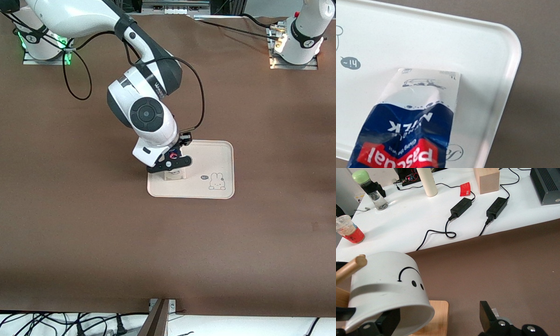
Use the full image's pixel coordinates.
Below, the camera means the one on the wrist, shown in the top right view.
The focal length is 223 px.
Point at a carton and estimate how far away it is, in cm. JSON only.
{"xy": [402, 143], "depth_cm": 13.1}
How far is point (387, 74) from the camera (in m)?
0.292
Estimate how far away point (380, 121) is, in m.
0.144
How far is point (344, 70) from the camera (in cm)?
30.2
